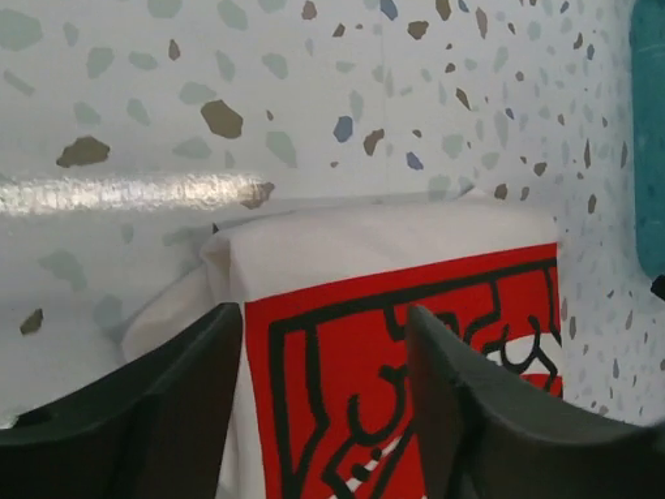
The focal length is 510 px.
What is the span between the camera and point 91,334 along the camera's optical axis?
207 millimetres

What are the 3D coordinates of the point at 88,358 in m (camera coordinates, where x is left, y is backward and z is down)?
(0.098, -0.207, 0.044)

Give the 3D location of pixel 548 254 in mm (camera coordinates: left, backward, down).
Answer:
(-149, -345, 4)

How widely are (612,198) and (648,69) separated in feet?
0.46

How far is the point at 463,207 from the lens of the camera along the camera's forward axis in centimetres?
31.3

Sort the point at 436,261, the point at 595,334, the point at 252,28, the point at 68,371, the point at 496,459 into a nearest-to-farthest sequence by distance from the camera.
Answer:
the point at 496,459 → the point at 68,371 → the point at 252,28 → the point at 436,261 → the point at 595,334

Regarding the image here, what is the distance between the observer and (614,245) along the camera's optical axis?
481 millimetres

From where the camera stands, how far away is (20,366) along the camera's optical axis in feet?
0.63

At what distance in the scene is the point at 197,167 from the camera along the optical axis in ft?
0.75

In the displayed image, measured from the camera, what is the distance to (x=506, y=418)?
2.77 inches

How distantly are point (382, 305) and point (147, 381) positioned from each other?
7.12 inches

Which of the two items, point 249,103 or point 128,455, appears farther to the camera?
point 249,103

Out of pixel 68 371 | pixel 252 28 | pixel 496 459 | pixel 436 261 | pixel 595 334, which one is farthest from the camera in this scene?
pixel 595 334

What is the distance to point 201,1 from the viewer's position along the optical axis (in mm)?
224

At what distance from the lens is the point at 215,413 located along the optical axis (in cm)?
12.1

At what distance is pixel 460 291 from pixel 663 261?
0.34 m

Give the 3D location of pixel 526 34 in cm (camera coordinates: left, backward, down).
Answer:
(-14.8, -37.5, -16.4)

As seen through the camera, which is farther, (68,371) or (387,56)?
(387,56)

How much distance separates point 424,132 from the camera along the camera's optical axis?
0.31 m

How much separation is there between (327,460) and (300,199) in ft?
0.41

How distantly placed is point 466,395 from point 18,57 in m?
0.20

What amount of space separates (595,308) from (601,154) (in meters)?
0.14

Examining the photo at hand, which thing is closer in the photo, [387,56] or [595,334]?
[387,56]
